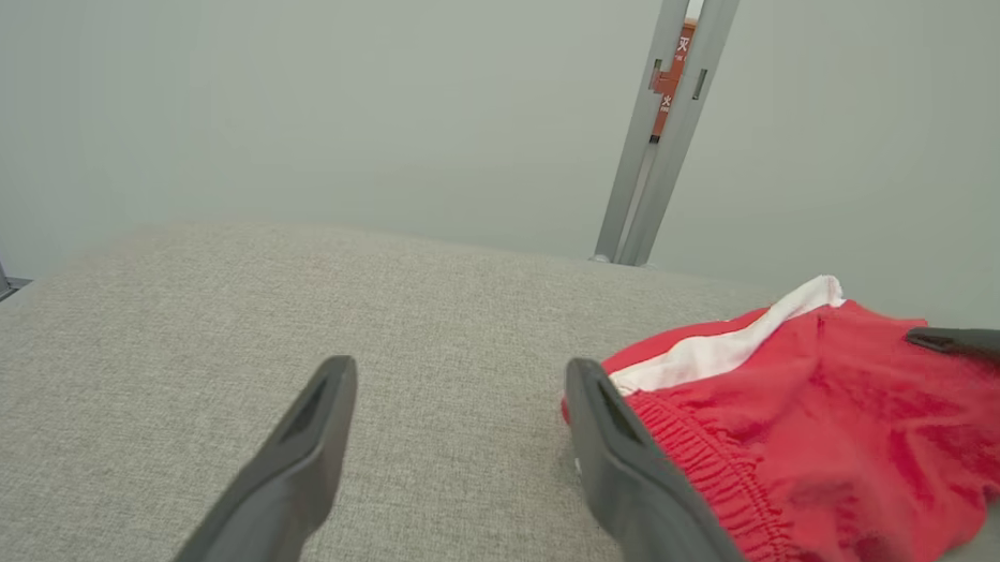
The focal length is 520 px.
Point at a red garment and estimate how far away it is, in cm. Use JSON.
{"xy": [823, 469], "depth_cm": 18.3}
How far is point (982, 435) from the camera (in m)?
0.238
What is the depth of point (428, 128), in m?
0.700
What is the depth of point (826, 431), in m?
0.219
